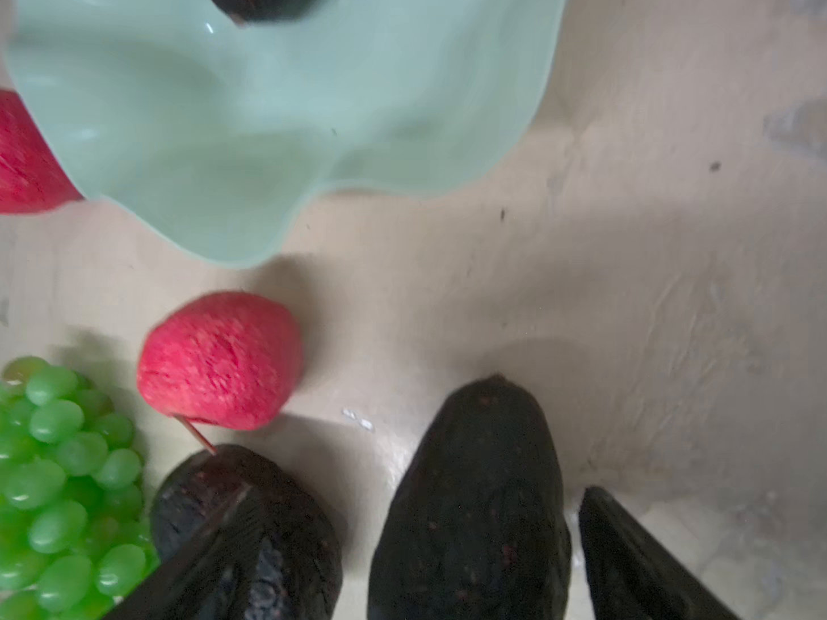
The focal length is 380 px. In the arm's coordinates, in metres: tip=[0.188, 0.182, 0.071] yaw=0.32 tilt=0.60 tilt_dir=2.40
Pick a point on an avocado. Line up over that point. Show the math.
Avocado: pixel (470, 568)
Where the gripper would land: (423, 503)
Error right in the picture ≈ 0.014 m
Error up in the picture ≈ -0.010 m
Picture right, in the arm's axes = (cos(yaw), sin(yaw)) = (cos(0.32), sin(0.32)) = (0.949, 0.315)
Picture up, in the arm's axes = (-sin(yaw), cos(yaw)) = (-0.315, 0.949)
Move = error right × picture right + error up × picture up = 0.014 × (0.949, 0.315) + (-0.010) × (-0.315, 0.949) = (0.016, -0.005) m
New position = tip + move = (0.188, 0.182) + (0.016, -0.005) = (0.204, 0.177) m
Distance to move = √(0.016² + (-0.005)²) = 0.017 m
Lined up before moving (within 0.02 m)? 0.017 < 0.02, so yes
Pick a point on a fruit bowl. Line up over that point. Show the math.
Fruit bowl: pixel (205, 122)
Where the gripper would land: (423, 503)
Error right in the picture ≈ -0.107 m
Error up in the picture ≈ 0.125 m
Picture right, in the arm's axes = (cos(yaw), sin(yaw)) = (cos(0.32), sin(0.32)) = (0.949, 0.315)
Picture up, in the arm's axes = (-sin(yaw), cos(yaw)) = (-0.315, 0.949)
Move = error right × picture right + error up × picture up = -0.107 × (0.949, 0.315) + 0.125 × (-0.315, 0.949) = (-0.141, 0.085) m
New position = tip + move = (0.188, 0.182) + (-0.141, 0.085) = (0.047, 0.267) m
Distance to move = √((-0.141)² + 0.085²) = 0.165 m
Lined up before moving (within 0.02 m)? 0.165 ≥ 0.02, so no
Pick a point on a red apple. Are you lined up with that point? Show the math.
Red apple: pixel (1, 171)
Where the gripper would land: (423, 503)
Error right in the picture ≈ -0.206 m
Error up in the picture ≈ 0.109 m
Picture right, in the arm's axes = (cos(yaw), sin(yaw)) = (cos(0.32), sin(0.32)) = (0.949, 0.315)
Picture up, in the arm's axes = (-sin(yaw), cos(yaw)) = (-0.315, 0.949)
Move = error right × picture right + error up × picture up = -0.206 × (0.949, 0.315) + 0.109 × (-0.315, 0.949) = (-0.230, 0.039) m
New position = tip + move = (0.188, 0.182) + (-0.230, 0.039) = (-0.042, 0.221) m
Distance to move = √((-0.230)² + 0.039²) = 0.233 m
Lined up (within 0.02 m)? 0.233 ≥ 0.02, so no
